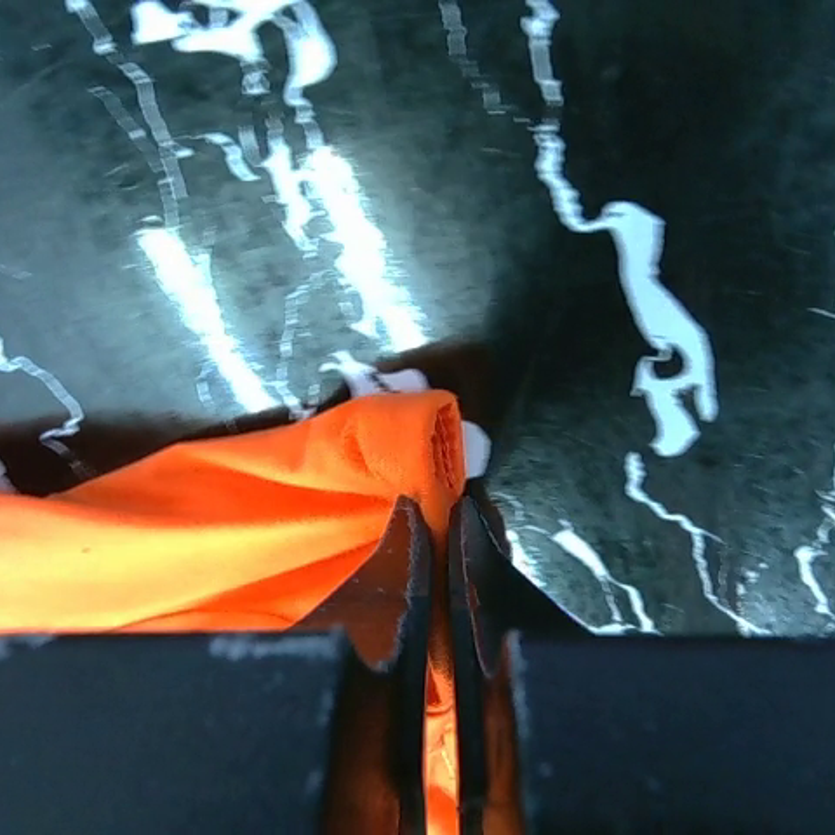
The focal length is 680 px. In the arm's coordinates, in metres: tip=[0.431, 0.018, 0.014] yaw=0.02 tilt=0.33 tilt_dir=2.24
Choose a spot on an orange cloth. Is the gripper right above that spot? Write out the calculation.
Orange cloth: pixel (223, 531)
Spot straight below the gripper: (446, 494)
Offset right in the image ≈ -0.047 m
Offset up in the image ≈ -0.003 m
Image right, in the arm's axes = (cos(yaw), sin(yaw)) = (cos(0.02), sin(0.02)) = (1.000, 0.020)
Image up, in the arm's axes = (-sin(yaw), cos(yaw)) = (-0.020, 1.000)
Move = offset right * image right + offset up * image up = -0.047 * (1.000, 0.020) + (-0.003) * (-0.020, 1.000) = (-0.047, -0.004) m
New position = tip + move = (0.431, 0.018) + (-0.047, -0.004) = (0.384, 0.014) m
Distance to move = sqrt((-0.047)^2 + (-0.004)^2) = 0.047 m
Lined up (within 0.02 m)? 0.047 >= 0.02, so no
